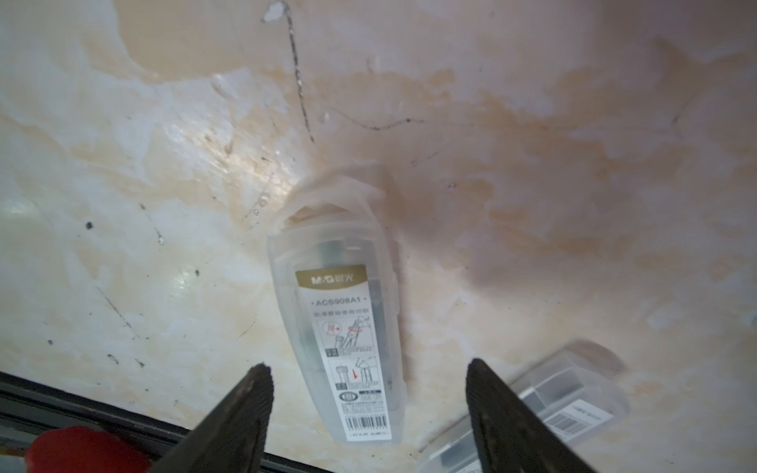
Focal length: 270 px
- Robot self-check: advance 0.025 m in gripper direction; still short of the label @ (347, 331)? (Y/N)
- N
